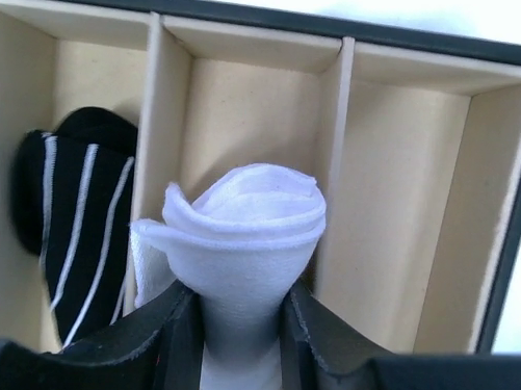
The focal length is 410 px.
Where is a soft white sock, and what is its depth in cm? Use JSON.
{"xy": [238, 245], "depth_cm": 10.8}
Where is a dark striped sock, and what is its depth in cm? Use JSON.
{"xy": [72, 175], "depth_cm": 14.1}
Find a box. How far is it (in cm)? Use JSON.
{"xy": [416, 128], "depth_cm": 16.6}
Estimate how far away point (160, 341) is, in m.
0.084
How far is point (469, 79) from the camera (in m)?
0.135
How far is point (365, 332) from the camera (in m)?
0.183
